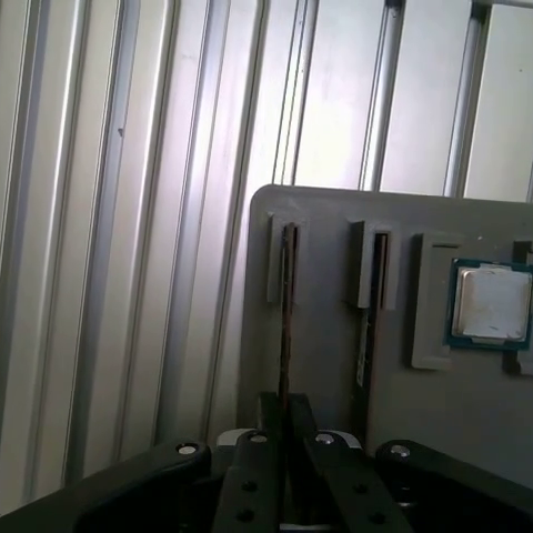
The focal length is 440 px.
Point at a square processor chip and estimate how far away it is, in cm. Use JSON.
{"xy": [490, 293], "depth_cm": 18.4}
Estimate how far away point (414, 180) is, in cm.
19.8
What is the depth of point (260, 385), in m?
0.197
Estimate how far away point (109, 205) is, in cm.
19.8
